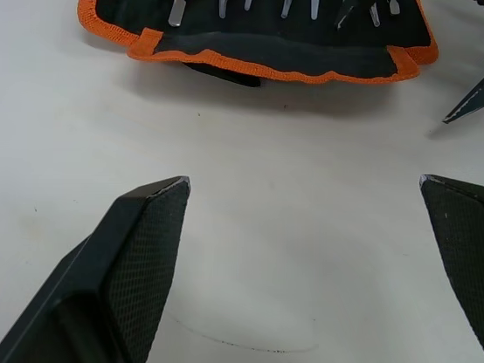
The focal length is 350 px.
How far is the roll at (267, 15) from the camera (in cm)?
22.3
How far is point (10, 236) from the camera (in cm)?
14.7
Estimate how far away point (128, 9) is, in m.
0.21
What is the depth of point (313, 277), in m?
0.14
